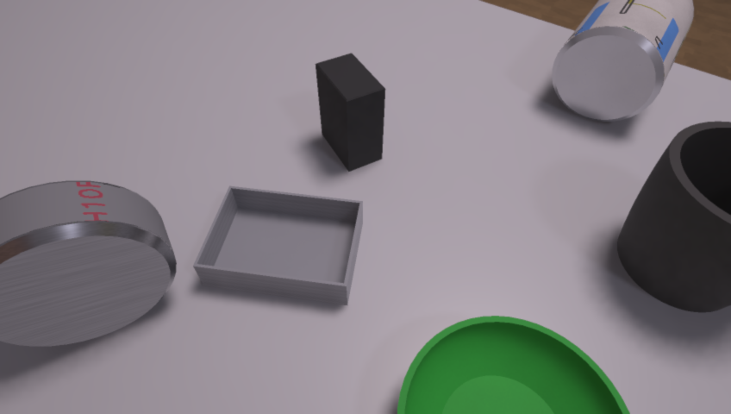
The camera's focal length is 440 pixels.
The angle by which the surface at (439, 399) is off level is 37 degrees.
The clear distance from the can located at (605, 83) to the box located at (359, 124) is 146 mm.
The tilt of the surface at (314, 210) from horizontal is 90 degrees.
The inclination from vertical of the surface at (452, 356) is 42 degrees.
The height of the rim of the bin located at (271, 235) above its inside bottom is 20 mm.
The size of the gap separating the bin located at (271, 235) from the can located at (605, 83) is 189 mm.
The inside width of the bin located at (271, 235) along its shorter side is 55 mm.
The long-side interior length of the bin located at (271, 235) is 80 mm.
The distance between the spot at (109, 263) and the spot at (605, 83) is 333 mm.
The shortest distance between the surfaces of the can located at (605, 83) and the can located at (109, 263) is 292 mm.
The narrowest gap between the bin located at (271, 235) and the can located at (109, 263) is 9 mm.
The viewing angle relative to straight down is 39 degrees.
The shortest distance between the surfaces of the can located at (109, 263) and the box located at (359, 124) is 120 mm.
